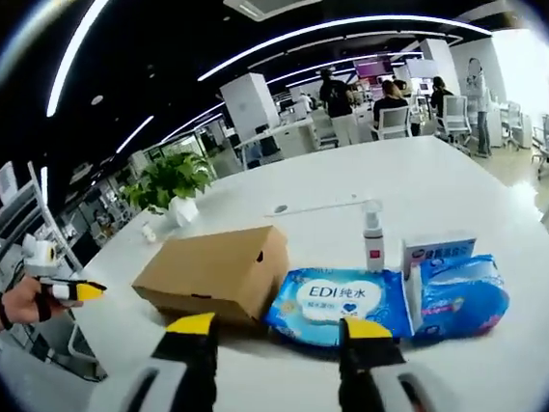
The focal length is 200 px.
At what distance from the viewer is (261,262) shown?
0.278 meters

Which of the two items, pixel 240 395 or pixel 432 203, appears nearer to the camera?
pixel 240 395

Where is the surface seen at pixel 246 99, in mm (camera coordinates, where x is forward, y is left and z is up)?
(5157, 790, 3014)

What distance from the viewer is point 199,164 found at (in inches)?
31.12

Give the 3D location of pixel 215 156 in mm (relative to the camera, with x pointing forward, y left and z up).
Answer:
(5834, 1764, 1500)

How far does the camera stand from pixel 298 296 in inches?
9.91

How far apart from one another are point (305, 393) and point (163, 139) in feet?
23.191

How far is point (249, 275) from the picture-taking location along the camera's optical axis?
250 millimetres

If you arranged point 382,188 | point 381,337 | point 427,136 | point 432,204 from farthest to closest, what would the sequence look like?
point 427,136
point 382,188
point 432,204
point 381,337

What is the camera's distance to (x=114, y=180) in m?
4.962

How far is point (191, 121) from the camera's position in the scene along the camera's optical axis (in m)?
5.733

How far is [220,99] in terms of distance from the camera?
5.555 meters

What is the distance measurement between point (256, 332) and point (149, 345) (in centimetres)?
24.3

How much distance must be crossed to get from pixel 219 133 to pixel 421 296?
21.657 ft

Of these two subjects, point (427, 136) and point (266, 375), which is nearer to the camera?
point (266, 375)

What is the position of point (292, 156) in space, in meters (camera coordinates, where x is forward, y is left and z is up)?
(3.308, -0.302, 0.821)

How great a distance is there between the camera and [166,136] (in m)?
5.710

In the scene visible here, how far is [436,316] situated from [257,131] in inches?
227.32

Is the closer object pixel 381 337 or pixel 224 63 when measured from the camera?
pixel 381 337

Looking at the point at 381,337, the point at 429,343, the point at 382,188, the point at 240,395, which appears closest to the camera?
the point at 381,337

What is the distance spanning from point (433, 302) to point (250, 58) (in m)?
5.584

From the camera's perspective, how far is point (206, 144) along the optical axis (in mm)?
5951

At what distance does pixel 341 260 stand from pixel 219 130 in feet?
21.202
